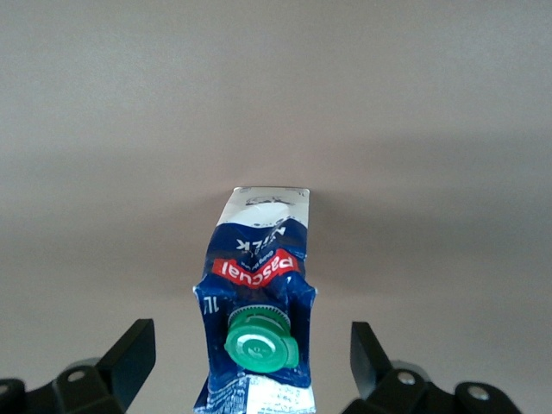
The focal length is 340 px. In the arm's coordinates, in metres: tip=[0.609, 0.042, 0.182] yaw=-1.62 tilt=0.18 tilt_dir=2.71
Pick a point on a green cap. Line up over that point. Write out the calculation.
Green cap: pixel (261, 345)
Going straight down, the gripper lands at: (256, 329)
Gap right in the image ≈ 0.004 m
Gap up in the image ≈ 0.001 m
Image right, in the arm's axes = (cos(yaw), sin(yaw)) = (cos(-1.62), sin(-1.62)) = (-0.049, -0.999)
Image up, in the arm's axes = (-sin(yaw), cos(yaw)) = (0.999, -0.049)
Move = gap right · image right + gap up · image up = 0.004 · (-0.049, -0.999) + 0.001 · (0.999, -0.049) = (0.001, -0.004) m
New position = tip + move = (0.609, 0.042) + (0.001, -0.004) = (0.610, 0.038) m
Distance to move = √(0.001² + (-0.004)²) = 0.004 m
Lined up before the move (within 0.02 m)? 0.004 < 0.02, so yes
